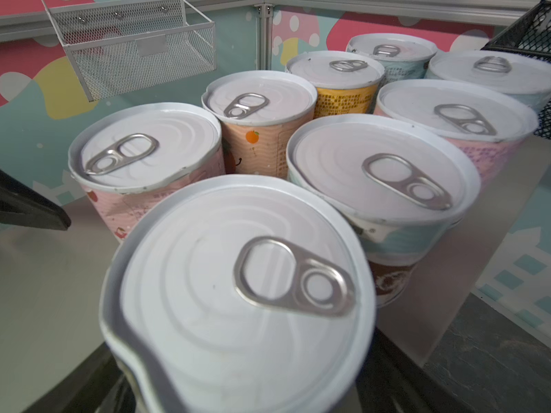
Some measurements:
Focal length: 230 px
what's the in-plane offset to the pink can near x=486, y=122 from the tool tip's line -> 12.2 centimeters to the right, 6.6 centimeters up
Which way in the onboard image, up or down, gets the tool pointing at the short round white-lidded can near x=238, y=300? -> Up
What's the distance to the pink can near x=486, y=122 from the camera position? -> 11.7 centimeters
